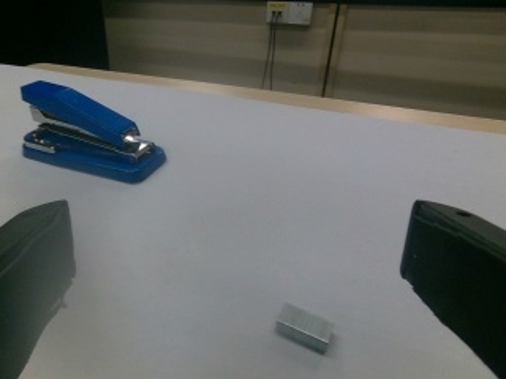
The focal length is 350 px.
I'm about to grab the block. How wide is it? In mm, please.
15 mm.
